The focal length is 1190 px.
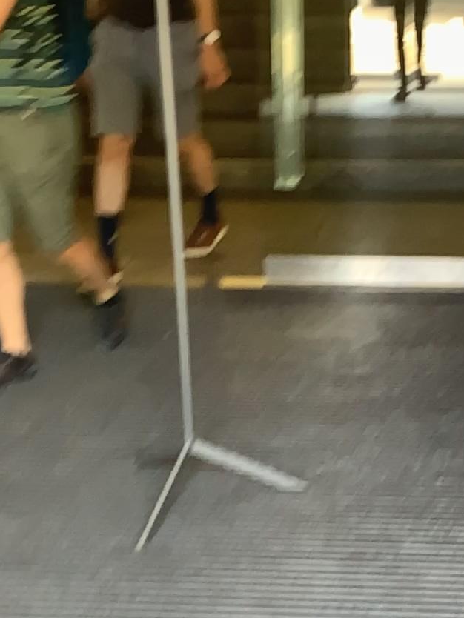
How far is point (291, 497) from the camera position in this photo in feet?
10.3

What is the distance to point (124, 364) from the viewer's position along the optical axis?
13.5 feet

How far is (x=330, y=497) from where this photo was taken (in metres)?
3.12

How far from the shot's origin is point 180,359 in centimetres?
320

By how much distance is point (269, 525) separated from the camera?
2988 millimetres

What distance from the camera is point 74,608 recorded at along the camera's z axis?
265 centimetres

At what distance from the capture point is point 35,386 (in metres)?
3.96
